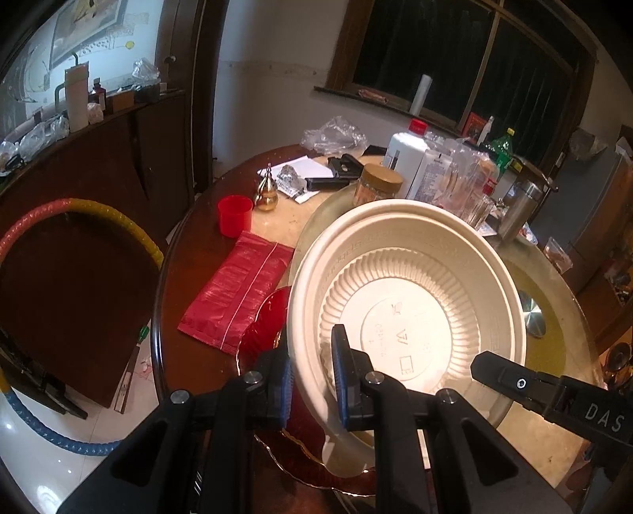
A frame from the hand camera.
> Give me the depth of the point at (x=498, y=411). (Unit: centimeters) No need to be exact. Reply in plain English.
Approximately 8 centimeters.
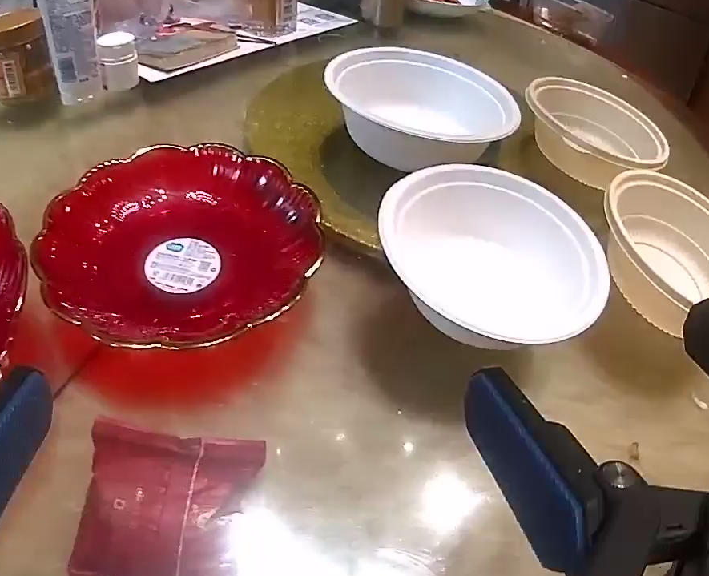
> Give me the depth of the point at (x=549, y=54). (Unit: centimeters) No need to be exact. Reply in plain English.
Approximately 67 centimeters.
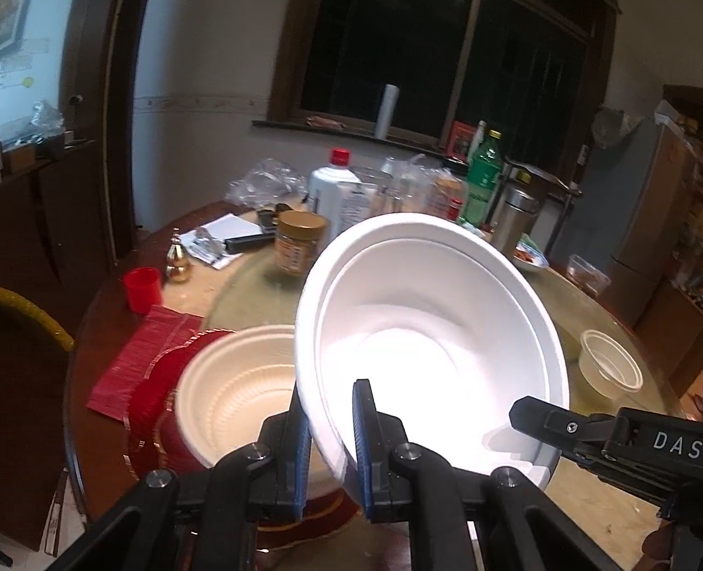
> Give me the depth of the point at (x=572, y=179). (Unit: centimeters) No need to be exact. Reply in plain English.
Approximately 160 centimeters.
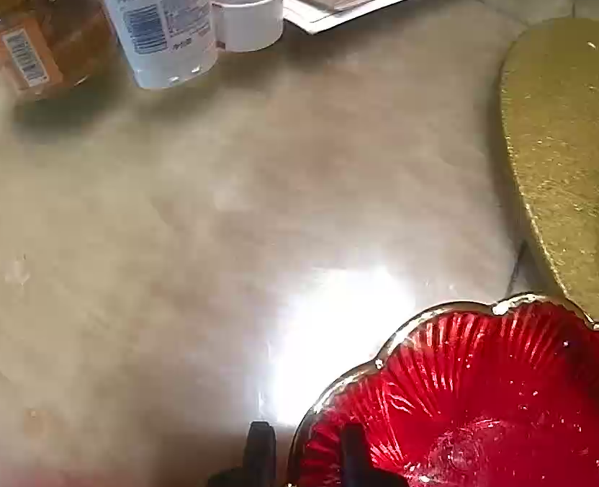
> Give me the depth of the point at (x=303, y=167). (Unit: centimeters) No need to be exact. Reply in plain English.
Approximately 21 centimeters.
